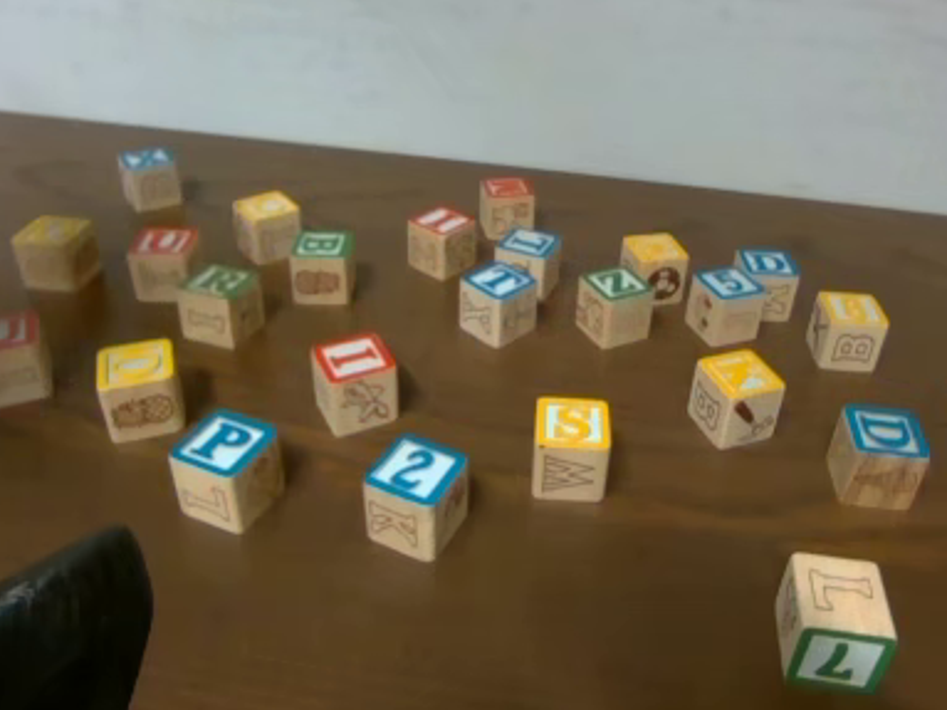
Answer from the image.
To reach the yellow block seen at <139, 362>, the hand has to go left.
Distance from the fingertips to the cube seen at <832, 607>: 19.8cm.
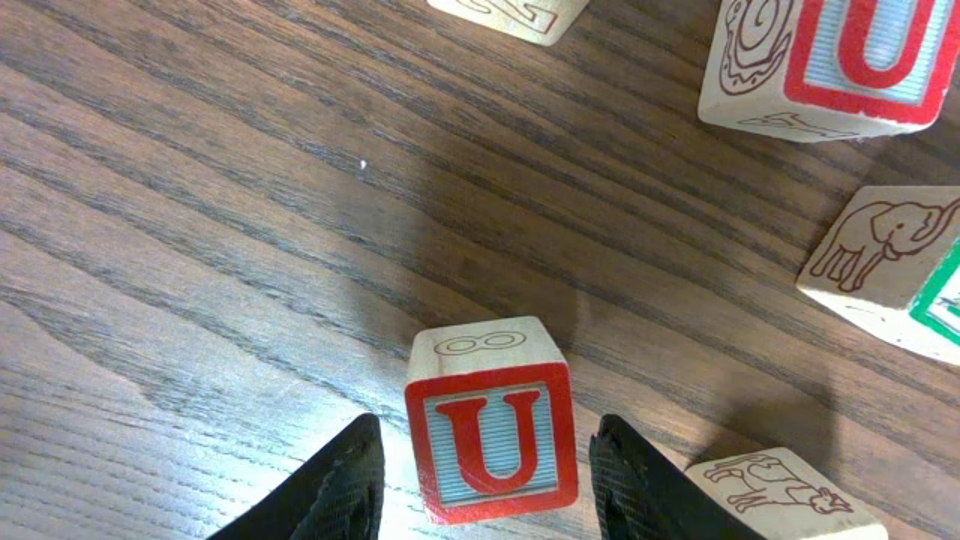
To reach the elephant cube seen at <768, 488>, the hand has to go right.
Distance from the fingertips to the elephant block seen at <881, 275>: 9.0cm.
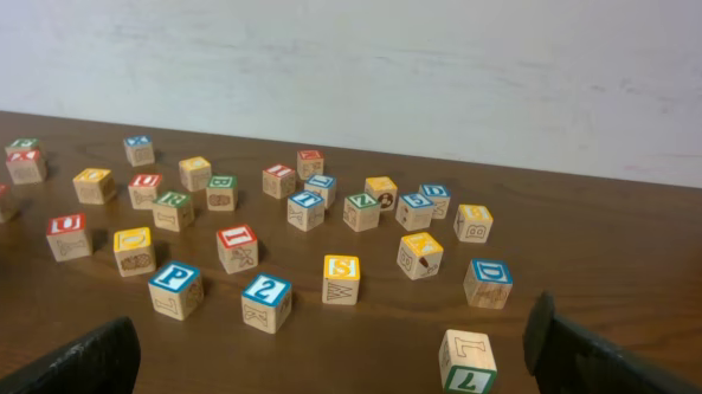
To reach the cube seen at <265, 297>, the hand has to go left.
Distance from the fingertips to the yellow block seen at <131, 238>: 30.2cm.
